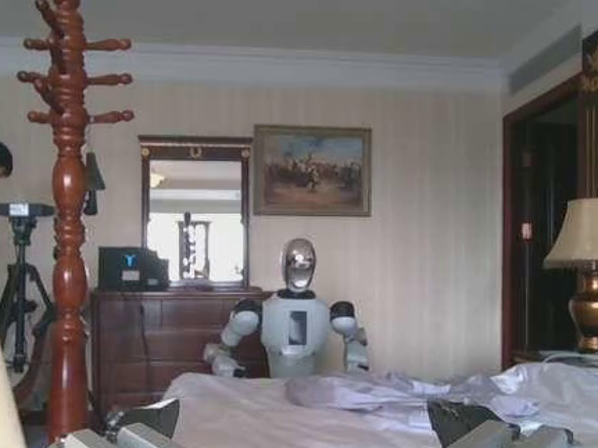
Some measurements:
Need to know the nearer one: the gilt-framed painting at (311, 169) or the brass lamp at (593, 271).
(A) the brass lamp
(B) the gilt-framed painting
(A) the brass lamp
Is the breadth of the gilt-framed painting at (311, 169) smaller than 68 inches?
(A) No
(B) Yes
(B) Yes
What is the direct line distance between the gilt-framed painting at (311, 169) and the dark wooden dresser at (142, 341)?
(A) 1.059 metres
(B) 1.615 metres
(B) 1.615 metres
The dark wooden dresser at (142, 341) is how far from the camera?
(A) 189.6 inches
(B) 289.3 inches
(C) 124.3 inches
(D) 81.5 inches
(C) 124.3 inches
